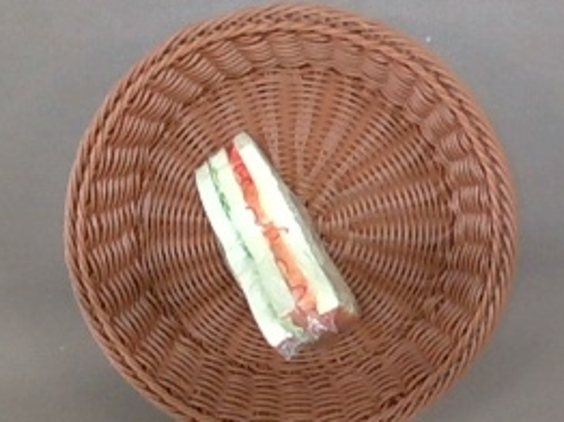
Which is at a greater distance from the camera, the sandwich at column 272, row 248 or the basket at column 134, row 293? basket
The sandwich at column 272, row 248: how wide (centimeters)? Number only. 5.8
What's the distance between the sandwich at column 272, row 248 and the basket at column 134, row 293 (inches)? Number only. 5.2
